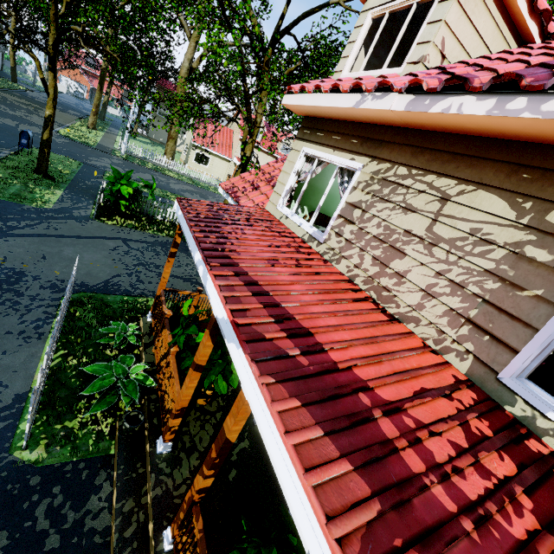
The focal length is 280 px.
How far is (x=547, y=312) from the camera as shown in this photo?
233 cm

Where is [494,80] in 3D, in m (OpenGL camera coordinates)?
(2.03, 1.83, -2.59)

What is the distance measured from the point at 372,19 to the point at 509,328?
18.3 feet

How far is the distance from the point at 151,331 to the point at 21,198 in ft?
29.3

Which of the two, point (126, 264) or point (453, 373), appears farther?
point (126, 264)

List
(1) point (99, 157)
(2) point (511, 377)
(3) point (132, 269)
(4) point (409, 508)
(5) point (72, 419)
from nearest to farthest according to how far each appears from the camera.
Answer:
(4) point (409, 508), (2) point (511, 377), (5) point (72, 419), (3) point (132, 269), (1) point (99, 157)

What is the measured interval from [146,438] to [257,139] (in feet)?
124

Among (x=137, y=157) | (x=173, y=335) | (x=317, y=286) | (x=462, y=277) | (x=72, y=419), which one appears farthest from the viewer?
(x=137, y=157)

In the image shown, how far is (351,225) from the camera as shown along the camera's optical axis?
436 cm

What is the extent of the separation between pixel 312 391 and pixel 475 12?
536cm

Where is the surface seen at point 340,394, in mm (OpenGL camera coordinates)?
(491, -905, -2137)

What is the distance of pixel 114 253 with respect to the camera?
979 centimetres

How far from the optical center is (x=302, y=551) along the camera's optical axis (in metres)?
2.80

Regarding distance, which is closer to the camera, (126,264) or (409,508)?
(409,508)

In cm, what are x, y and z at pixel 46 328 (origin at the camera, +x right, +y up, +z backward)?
(-497, -111, -597)

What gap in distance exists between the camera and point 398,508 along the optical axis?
1.53 metres

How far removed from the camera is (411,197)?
11.7 feet

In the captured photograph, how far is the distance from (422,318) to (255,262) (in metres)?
2.22

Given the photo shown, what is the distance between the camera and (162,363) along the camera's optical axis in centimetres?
533

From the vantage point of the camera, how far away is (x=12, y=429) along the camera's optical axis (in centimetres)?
418

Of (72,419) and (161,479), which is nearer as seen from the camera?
(161,479)

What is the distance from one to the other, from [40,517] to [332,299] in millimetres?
4602

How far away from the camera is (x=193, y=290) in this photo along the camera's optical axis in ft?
31.8
